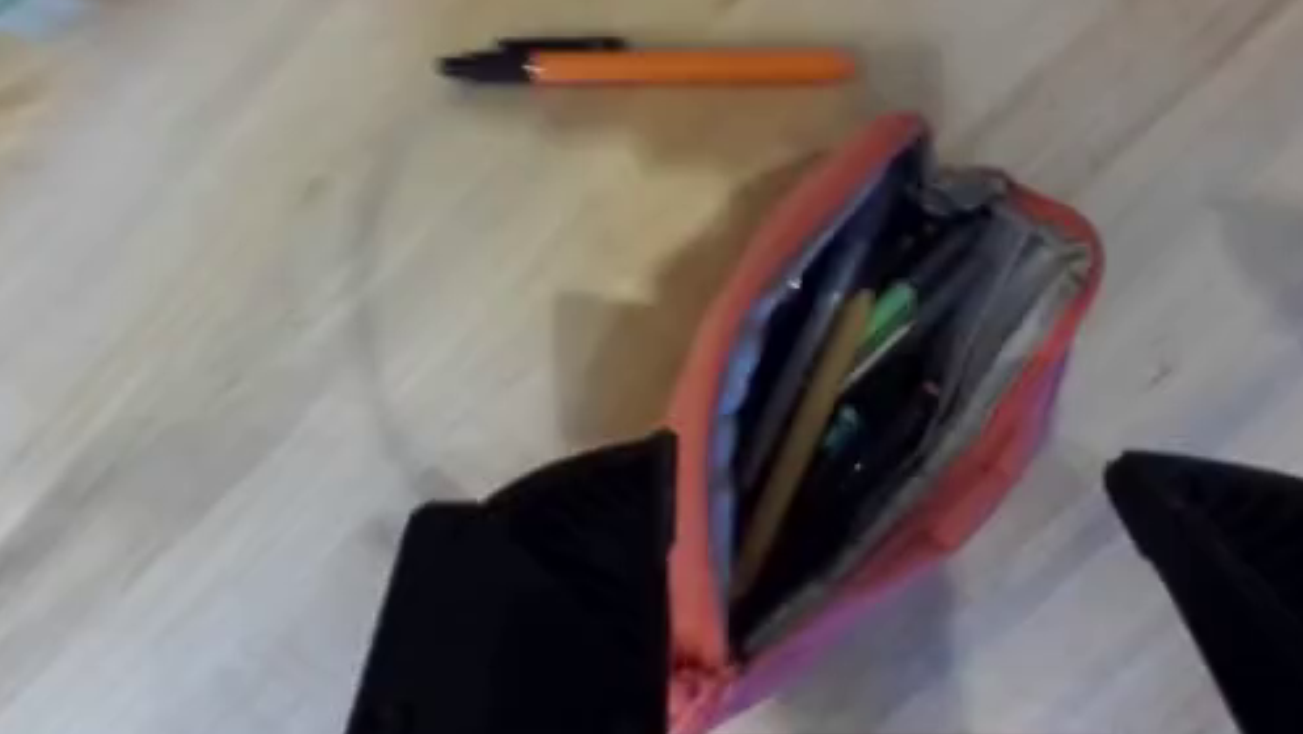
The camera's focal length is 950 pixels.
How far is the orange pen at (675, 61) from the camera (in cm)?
30.4
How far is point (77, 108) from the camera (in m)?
0.311
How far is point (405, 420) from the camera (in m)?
0.339
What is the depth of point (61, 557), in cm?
34.8
